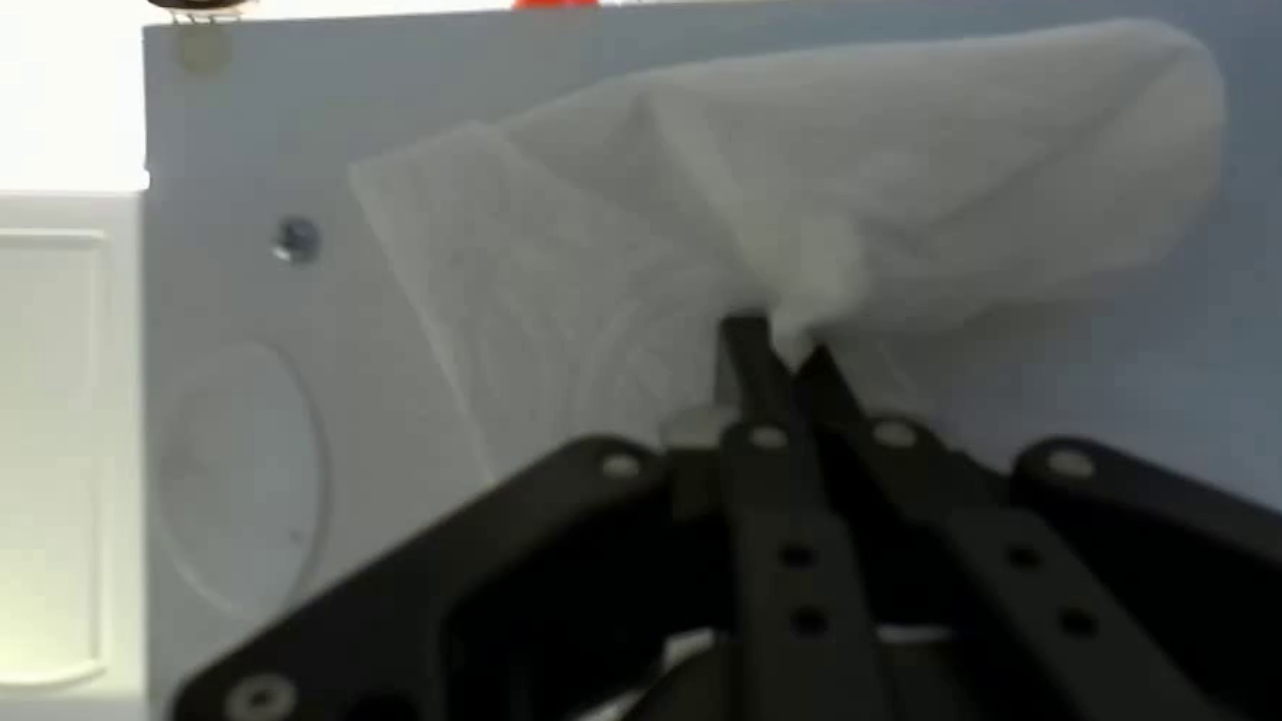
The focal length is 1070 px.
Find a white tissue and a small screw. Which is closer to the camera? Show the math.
White tissue: at (874, 188), depth ≈ 16.5 cm
Small screw: at (260, 704), depth ≈ 8.5 cm
Compare the depths: 8.5 < 16.5
Closer: small screw
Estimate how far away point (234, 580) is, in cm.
20.6
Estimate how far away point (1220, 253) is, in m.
0.182
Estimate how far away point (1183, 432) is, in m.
0.184
